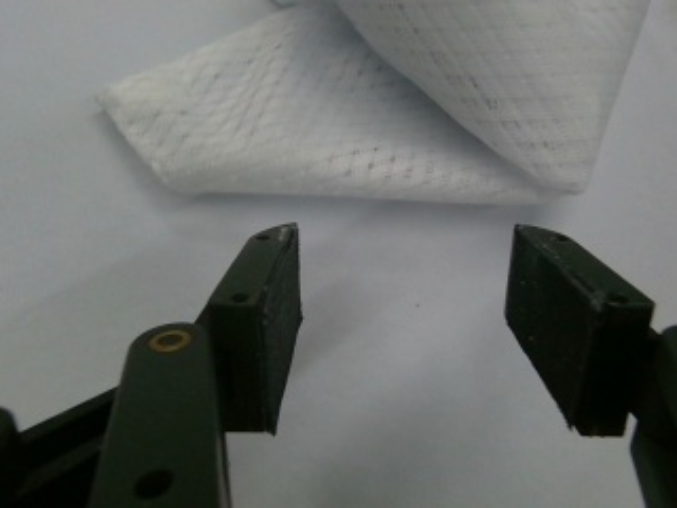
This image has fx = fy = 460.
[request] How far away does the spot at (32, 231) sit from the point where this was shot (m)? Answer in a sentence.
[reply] The spot at (32, 231) appears at a camera distance of 0.135 m.
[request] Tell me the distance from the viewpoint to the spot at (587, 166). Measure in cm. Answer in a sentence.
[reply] Seen from the camera, the spot at (587, 166) lies at a depth of 13.5 cm.
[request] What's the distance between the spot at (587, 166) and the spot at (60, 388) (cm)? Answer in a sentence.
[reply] Measured point to point, the spot at (587, 166) and the spot at (60, 388) are 16.0 cm apart.
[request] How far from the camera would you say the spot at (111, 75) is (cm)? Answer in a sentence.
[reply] From where the picture was taken, the spot at (111, 75) is about 15.7 cm away.
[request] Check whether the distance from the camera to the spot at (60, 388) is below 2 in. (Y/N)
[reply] N.
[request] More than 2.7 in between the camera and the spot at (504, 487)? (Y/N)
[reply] Y.
